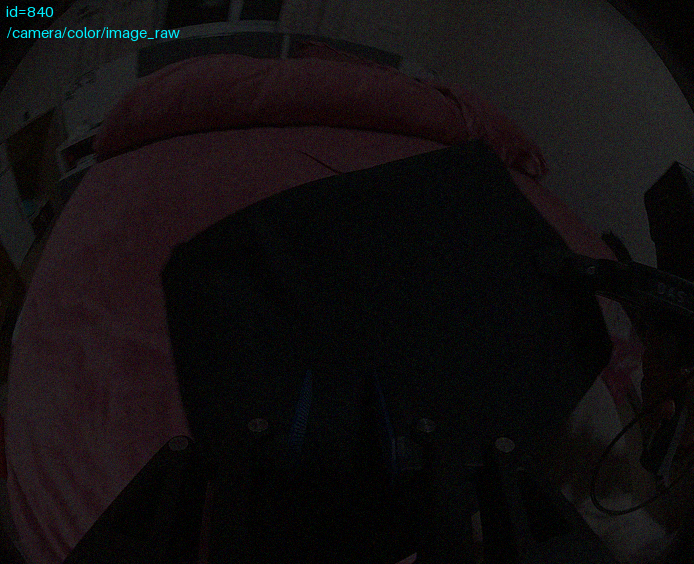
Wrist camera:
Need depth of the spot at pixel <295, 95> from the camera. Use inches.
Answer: 20.0 in
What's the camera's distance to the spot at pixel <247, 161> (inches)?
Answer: 16.1 in
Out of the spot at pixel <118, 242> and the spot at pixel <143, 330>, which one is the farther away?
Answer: the spot at pixel <118, 242>
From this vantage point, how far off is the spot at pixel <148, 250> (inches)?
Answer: 9.9 in
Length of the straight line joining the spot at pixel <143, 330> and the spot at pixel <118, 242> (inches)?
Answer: 6.3 in
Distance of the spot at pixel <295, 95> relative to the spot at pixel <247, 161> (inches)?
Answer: 11.2 in
